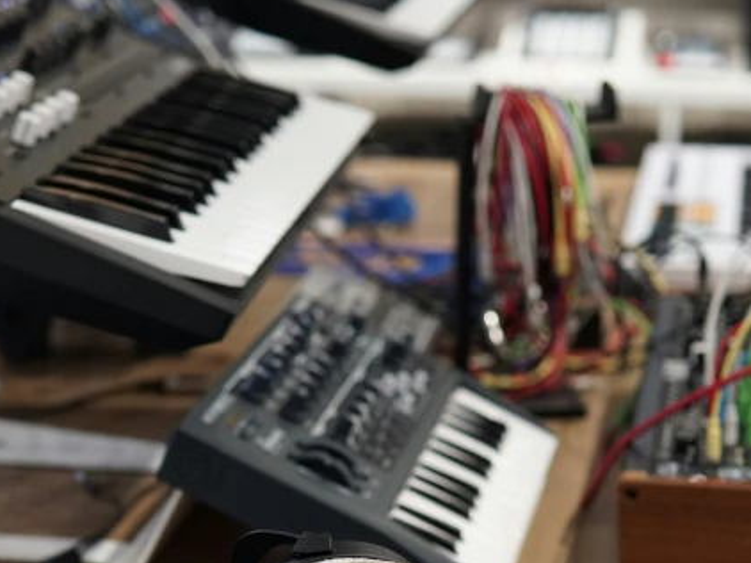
Operator: At what distance from the camera does the cable bundle at (543, 250) appear?
Robot: Approximately 5.6 feet.
Operator: Determine the distance from the keyboard at (369, 439) to the cable bundle at (543, 250).
Robot: Approximately 0.9 feet.
Operator: What is the distance between the camera and the keyboard at (369, 439)?
Robot: Approximately 4.9 feet.
